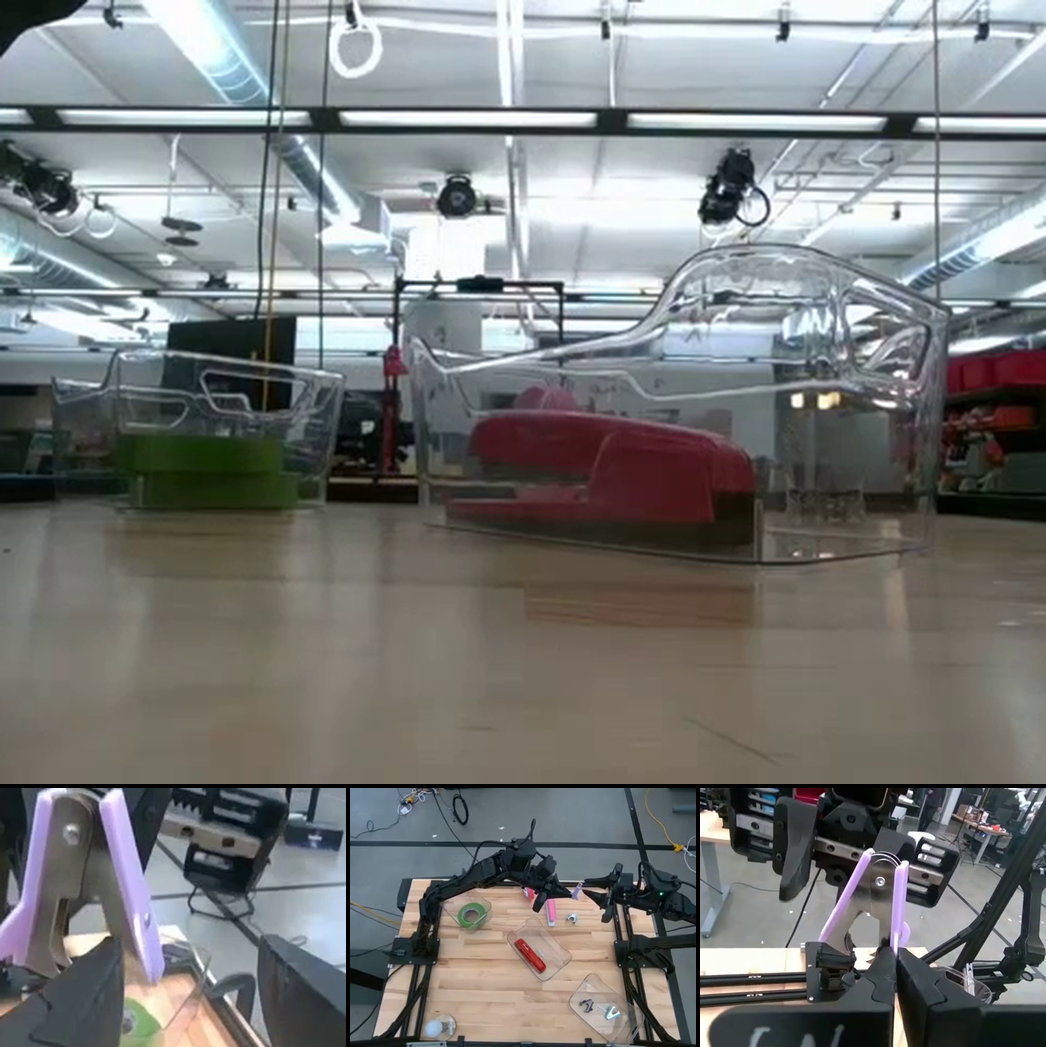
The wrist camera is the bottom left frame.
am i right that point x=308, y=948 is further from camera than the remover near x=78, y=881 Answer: yep
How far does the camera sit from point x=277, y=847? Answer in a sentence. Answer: Point x=277, y=847 appears at a camera distance of 4.45 m.
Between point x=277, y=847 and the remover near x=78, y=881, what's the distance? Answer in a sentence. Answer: A straight line from point x=277, y=847 to the remover near x=78, y=881 would be 4.52 m long.
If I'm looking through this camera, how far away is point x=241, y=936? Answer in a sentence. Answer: The range from the camera to point x=241, y=936 is 2.86 m.
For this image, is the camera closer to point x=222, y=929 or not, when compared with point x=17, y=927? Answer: nope
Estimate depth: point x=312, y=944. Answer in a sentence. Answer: From the viewpoint of this photo, point x=312, y=944 is 2.82 m away.
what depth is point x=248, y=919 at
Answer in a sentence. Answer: The distance from the camera to point x=248, y=919 is 3.05 m.
